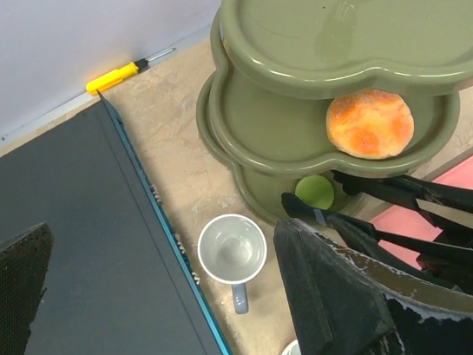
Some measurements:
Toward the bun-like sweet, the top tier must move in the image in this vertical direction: down.
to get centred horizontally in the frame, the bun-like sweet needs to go left.
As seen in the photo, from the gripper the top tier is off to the right.
